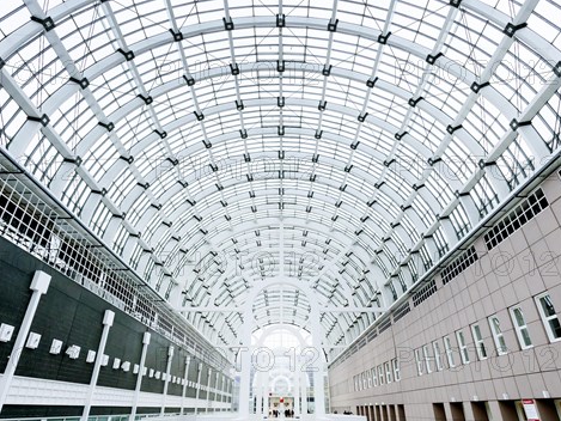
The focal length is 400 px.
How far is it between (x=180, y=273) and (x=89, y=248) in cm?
1886

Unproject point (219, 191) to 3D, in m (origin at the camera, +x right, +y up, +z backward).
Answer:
(-5.88, 1.80, -38.48)

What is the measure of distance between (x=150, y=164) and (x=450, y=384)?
2507 cm

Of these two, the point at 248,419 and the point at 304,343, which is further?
the point at 304,343

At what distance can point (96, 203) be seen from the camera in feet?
77.6

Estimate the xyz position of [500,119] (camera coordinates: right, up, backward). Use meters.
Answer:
(11.24, 4.69, -20.73)

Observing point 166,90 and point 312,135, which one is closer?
point 166,90

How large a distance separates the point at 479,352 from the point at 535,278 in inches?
275

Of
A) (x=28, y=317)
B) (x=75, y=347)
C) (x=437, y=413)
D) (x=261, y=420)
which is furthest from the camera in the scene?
(x=261, y=420)

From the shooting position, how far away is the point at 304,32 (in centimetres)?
2313

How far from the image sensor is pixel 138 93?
74.6 ft

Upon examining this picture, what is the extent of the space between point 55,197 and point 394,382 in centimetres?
3283

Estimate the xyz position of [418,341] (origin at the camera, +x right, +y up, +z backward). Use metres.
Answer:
(10.53, -10.03, -31.41)

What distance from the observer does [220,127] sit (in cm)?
3092

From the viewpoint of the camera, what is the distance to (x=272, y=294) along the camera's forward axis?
7300cm

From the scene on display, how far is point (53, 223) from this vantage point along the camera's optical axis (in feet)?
64.1

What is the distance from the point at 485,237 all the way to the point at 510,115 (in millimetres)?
6754

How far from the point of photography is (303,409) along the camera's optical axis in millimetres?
34557

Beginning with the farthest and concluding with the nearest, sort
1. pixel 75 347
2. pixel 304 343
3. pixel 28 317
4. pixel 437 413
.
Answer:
pixel 304 343 → pixel 437 413 → pixel 75 347 → pixel 28 317

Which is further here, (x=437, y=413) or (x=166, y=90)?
(x=437, y=413)

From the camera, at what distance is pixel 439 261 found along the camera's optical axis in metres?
26.6

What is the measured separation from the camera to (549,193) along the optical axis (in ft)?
54.1

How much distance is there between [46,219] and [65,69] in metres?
7.20
